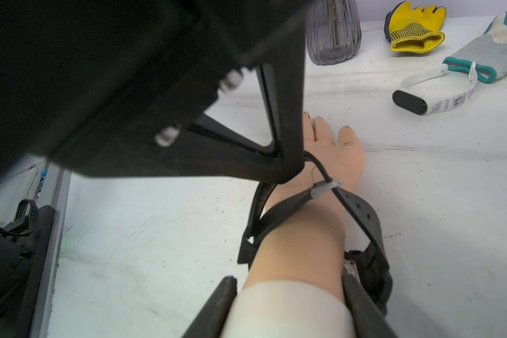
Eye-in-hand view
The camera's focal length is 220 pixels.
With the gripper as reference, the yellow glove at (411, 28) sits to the right.
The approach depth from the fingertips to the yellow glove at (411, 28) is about 34.2 centimetres.
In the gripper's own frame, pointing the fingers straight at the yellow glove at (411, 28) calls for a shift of 20.2 centimetres to the right and 11.5 centimetres up.
